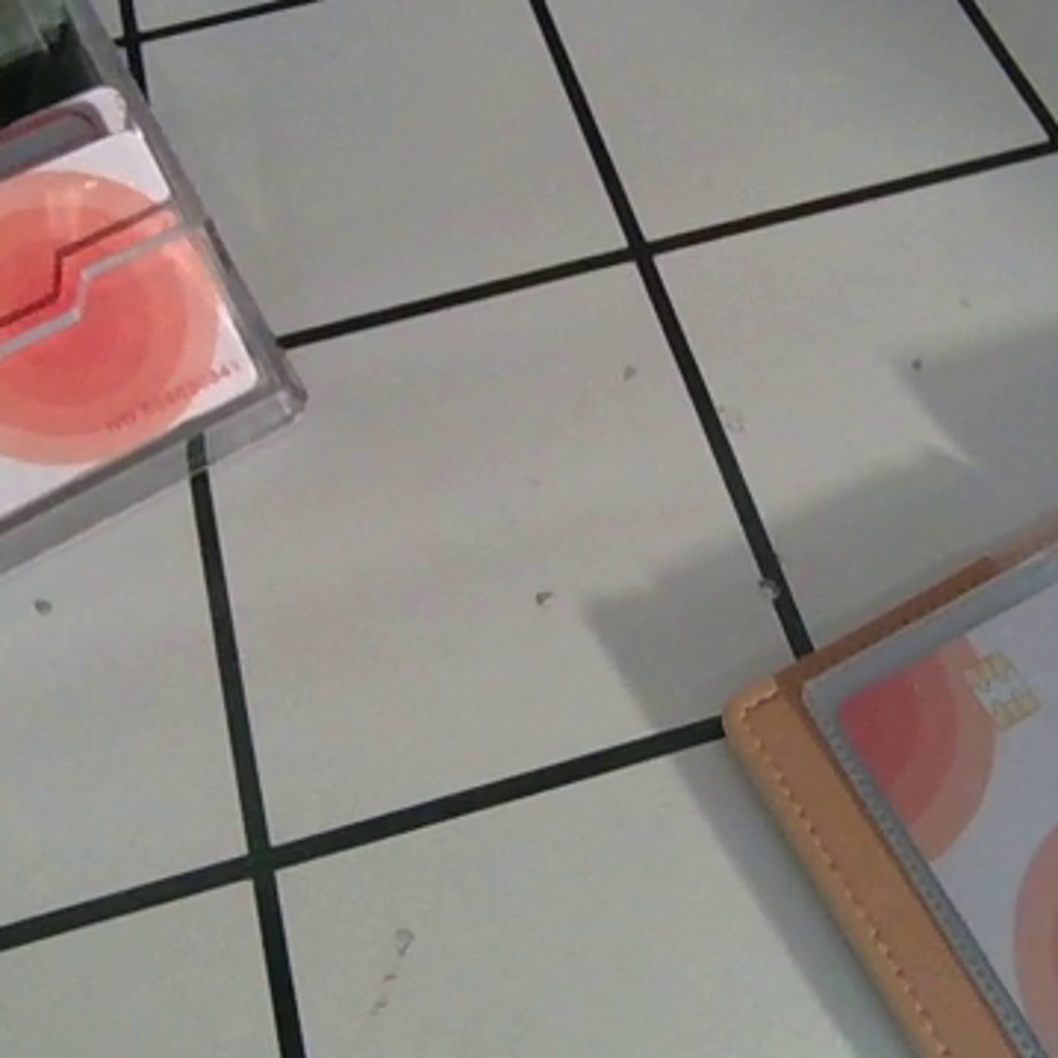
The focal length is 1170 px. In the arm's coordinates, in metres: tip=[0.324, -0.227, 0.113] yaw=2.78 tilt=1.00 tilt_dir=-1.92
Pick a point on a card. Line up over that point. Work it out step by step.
Card: pixel (1009, 750)
Where the gripper would land: (549, 959)
Offset right in the picture ~ 0.075 m
Offset up in the picture ~ 0.031 m
Picture right, in the arm's axes = (cos(yaw), sin(yaw)) = (cos(2.78), sin(2.78)) = (-0.935, 0.354)
Picture up, in the arm's axes = (-sin(yaw), cos(yaw)) = (-0.354, -0.935)
Move = offset right * picture right + offset up * picture up = 0.075 * (-0.935, 0.354) + 0.031 * (-0.354, -0.935) = (-0.081, -0.002) m
Target = tip + move = (0.324, -0.227) + (-0.081, -0.002) = (0.243, -0.229) m
Distance to move = sqrt((-0.081)**2 + (-0.002)**2) = 0.081 m
Lined up to begin with (within 0.02 m)? 0.081 >= 0.02, so no
